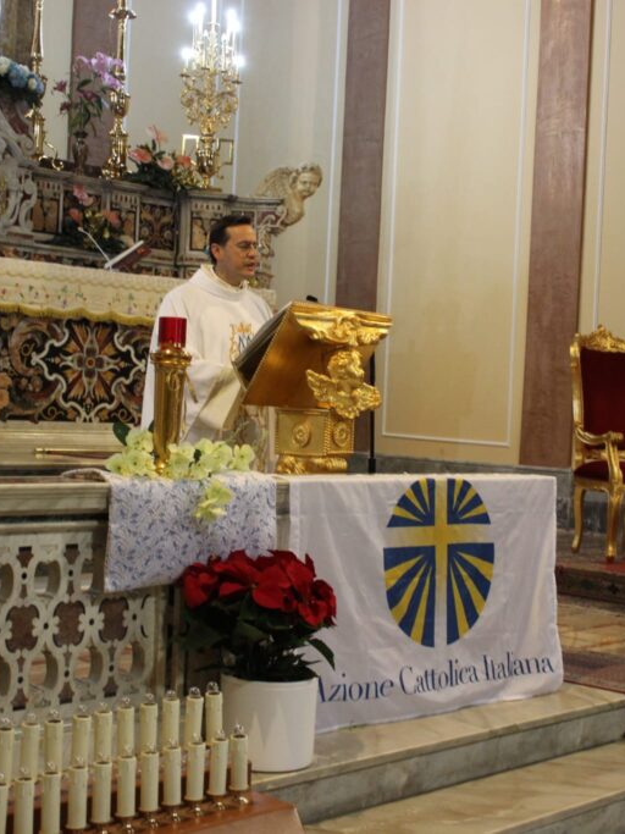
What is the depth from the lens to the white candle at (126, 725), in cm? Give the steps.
Edges: (126, 700), (126, 756)
Actual size across the line of sight ≈ 12.4 cm
Size in the image = 756 − 700 = 56 px
Focal length ≈ 1240 px
Distance from the camera = focal length × actual size / size in the image = 1240 × 12.4 / 56 = 274.6 cm
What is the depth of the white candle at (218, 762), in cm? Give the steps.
Edges: (219, 737), (218, 797)
Actual size across the line of sight ≈ 13.9 cm
Size in the image = √((219 − 218)² + (797 − 737)²) = 60 px
Distance from the camera = focal length × actual size / size in the image = 1240 × 13.9 / 60 = 287.3 cm
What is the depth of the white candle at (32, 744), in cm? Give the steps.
Edges: (32, 717), (28, 778)
Actual size across the line of sight ≈ 12.7 cm
Size in the image = √((32 − 28)² + (778 − 717)²) = 61 px
Distance from the camera = focal length × actual size / size in the image = 1240 × 12.7 / 61 = 258.2 cm
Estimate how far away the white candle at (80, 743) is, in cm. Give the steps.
Edges: (82, 714), (79, 765)
Actual size across the line of sight ≈ 11.0 cm
Size in the image = √((82 − 79)² + (765 − 714)²) = 51 px
Distance from the camera = focal length × actual size / size in the image = 1240 × 11.0 / 51 = 267.5 cm
